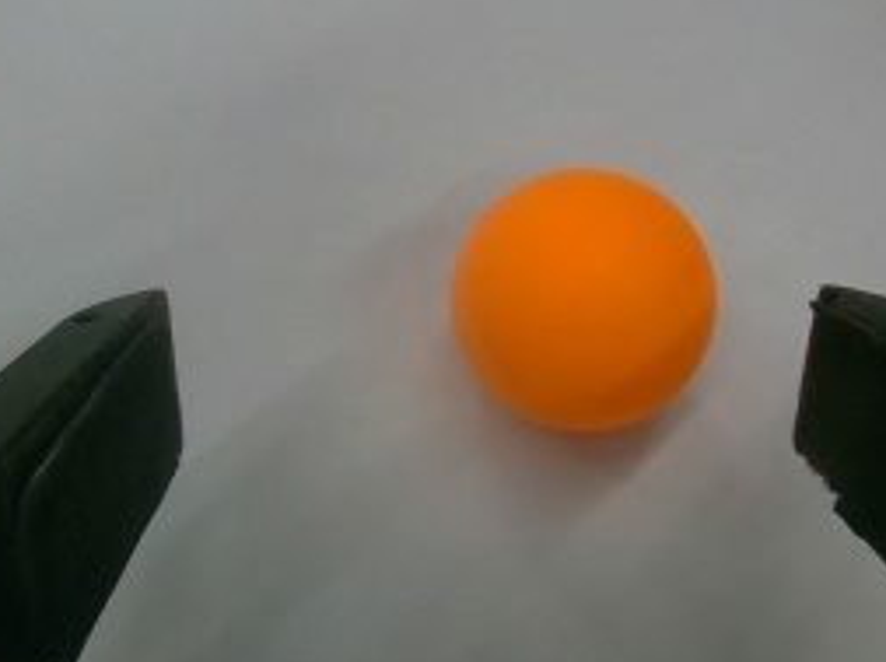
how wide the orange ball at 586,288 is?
0.04m
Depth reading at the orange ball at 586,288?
0.10m
